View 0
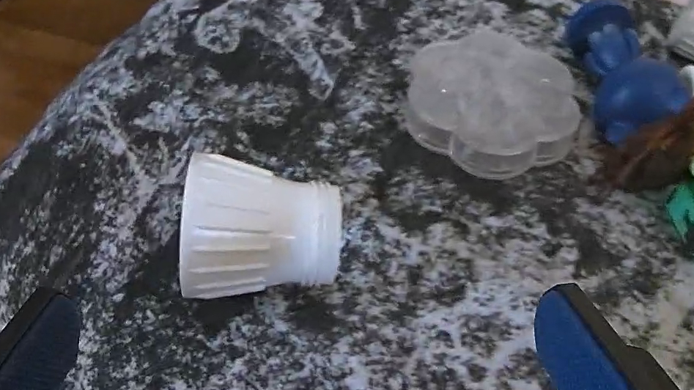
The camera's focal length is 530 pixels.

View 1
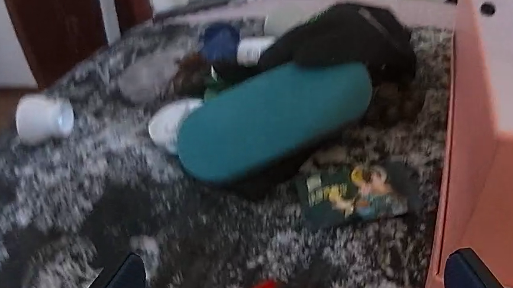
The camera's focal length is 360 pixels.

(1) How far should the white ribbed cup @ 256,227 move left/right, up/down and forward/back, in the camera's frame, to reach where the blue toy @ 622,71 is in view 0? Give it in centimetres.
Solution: Right by 19.4 centimeters / up by 6.7 centimeters / forward by 7.0 centimeters.
